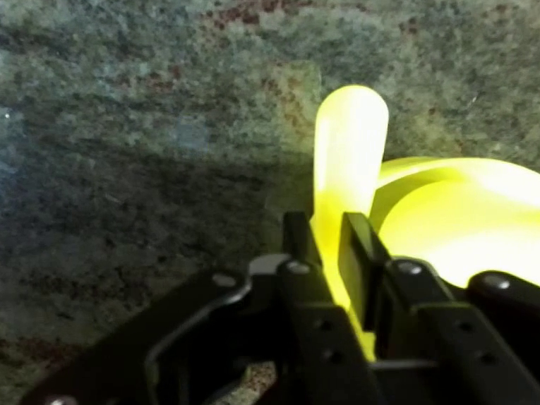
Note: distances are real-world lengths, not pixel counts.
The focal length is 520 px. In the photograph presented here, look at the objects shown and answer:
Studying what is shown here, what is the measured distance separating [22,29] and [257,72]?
3.69 inches

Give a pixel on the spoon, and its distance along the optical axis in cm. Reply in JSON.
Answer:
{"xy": [352, 131], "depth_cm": 16.6}

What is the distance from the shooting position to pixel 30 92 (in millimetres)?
203

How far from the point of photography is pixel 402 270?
0.129 m

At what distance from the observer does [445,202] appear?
0.597 feet

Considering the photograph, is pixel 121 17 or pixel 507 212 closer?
pixel 507 212

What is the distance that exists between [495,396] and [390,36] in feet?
0.534

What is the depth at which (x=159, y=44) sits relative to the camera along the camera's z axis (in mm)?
202

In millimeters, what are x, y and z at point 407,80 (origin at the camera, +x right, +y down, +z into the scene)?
(56, -50, 218)

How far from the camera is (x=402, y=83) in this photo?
21.8 cm

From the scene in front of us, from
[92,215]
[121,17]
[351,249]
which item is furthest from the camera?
[92,215]

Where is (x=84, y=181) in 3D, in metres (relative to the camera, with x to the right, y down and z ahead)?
(-0.080, -0.009, 0.218)

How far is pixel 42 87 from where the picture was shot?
203mm

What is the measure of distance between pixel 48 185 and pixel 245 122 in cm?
8.9

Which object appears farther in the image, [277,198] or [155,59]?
[277,198]

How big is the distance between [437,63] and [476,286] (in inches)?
4.82

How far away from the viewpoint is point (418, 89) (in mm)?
220

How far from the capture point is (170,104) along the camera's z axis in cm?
21.1
